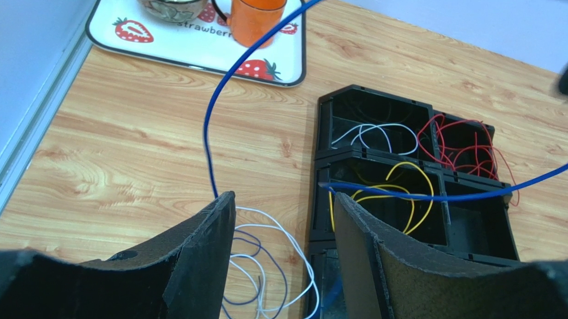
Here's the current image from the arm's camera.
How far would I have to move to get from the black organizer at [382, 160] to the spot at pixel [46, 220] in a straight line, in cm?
That's roughly 42.3 cm.
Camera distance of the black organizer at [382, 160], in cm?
About 41.0 cm from the camera.
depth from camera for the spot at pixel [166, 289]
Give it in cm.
Roughly 6.4 cm.
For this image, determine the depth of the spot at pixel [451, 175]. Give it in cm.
The camera is 43.7 cm from the spot at pixel [451, 175].
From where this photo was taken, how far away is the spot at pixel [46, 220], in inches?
It's roughly 13.6 in from the lens.
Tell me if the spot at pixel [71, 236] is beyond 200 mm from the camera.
yes
